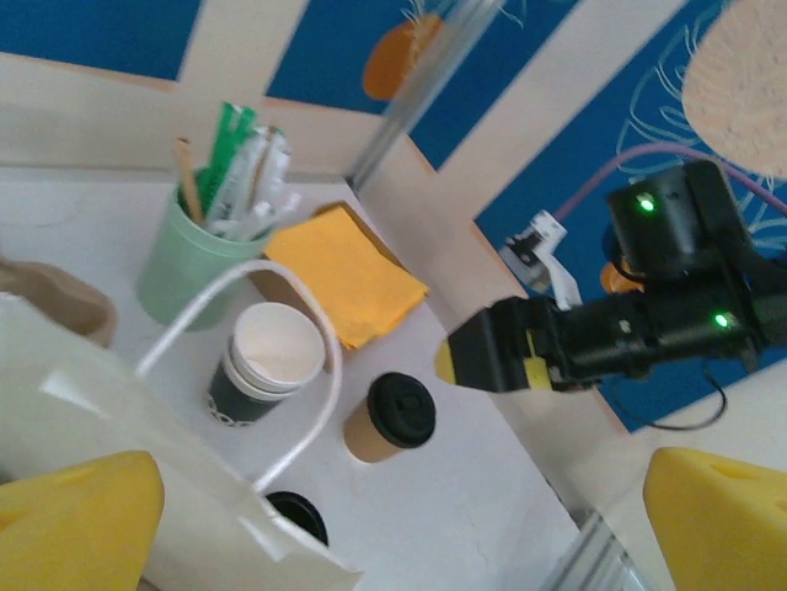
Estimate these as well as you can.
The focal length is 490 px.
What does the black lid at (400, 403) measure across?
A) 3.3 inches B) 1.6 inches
A)

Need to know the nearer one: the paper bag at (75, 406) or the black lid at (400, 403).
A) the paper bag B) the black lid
A)

